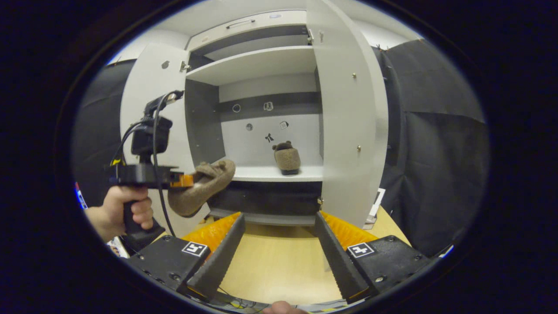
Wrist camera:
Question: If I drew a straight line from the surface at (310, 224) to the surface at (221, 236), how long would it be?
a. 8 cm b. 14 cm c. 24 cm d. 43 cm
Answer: d

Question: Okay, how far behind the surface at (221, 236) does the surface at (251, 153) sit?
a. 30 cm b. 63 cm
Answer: b

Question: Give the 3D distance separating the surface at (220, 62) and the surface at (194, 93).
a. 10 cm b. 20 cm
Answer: b

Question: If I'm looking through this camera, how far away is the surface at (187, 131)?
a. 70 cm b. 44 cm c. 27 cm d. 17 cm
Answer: b

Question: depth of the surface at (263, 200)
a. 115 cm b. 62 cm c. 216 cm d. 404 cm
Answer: b

